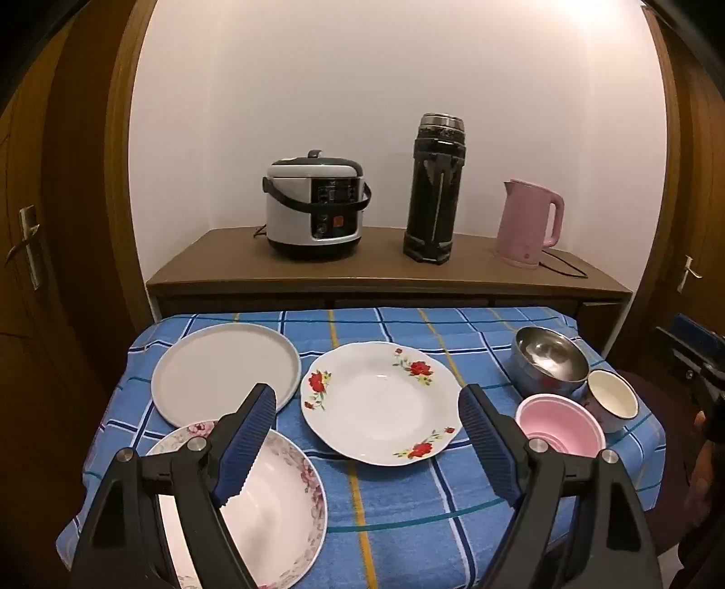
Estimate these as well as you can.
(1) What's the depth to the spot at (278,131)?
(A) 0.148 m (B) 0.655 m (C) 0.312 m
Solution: B
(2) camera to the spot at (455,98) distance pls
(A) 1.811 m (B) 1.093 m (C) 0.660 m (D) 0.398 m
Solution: C
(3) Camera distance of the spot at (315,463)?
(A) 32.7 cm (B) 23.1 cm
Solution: B
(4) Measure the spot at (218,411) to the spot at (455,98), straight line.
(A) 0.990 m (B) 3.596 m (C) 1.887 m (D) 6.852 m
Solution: A
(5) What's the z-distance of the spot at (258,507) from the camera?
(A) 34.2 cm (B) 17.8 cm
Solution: B
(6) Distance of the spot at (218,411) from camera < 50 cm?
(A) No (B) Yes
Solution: B
